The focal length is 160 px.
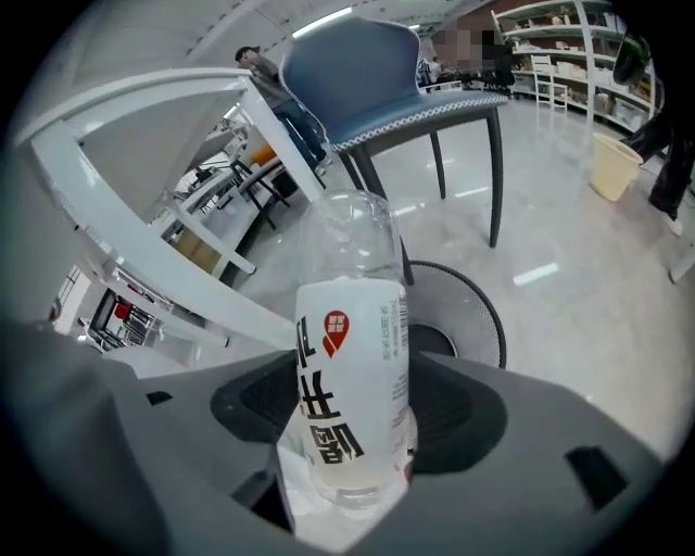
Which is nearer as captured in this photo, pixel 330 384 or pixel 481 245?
pixel 330 384

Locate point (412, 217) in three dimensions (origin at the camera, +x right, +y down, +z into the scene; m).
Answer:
(0.259, -0.244, 0.675)

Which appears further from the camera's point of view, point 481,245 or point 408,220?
point 408,220

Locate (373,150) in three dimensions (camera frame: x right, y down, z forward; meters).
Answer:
(0.035, -0.211, 0.241)

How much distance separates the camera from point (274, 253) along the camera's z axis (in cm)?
109.0

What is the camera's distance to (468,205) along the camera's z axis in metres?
0.578

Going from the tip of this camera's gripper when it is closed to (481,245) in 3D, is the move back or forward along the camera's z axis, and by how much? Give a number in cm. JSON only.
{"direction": "forward", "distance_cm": 36.1}

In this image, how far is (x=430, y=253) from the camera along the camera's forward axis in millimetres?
541

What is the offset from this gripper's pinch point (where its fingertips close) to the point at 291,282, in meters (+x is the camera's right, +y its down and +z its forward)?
(-0.307, -0.005, 0.707)

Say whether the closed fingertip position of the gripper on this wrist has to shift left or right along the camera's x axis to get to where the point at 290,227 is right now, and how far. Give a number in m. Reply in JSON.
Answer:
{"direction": "left", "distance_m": 0.483}

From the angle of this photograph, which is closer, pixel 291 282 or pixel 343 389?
pixel 343 389

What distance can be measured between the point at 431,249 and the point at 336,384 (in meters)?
0.581

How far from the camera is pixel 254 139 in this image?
101.1cm

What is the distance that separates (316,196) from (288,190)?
1583mm

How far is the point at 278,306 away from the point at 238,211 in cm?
116.2

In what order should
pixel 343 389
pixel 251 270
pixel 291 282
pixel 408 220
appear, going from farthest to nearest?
pixel 251 270, pixel 291 282, pixel 408 220, pixel 343 389

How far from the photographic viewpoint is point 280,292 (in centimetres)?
80.9

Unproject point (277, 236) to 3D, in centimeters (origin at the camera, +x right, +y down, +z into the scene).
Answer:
(-60.7, -30.2, 124.1)

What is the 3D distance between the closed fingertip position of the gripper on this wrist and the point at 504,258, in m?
0.583

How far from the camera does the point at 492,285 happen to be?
392mm

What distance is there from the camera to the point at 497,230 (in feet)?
1.301

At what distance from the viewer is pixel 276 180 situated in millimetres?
1705

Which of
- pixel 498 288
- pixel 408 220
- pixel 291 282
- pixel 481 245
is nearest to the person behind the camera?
pixel 498 288

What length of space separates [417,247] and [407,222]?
156mm

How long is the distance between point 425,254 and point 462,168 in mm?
660

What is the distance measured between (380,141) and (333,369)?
1.021ft

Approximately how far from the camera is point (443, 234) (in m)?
0.560
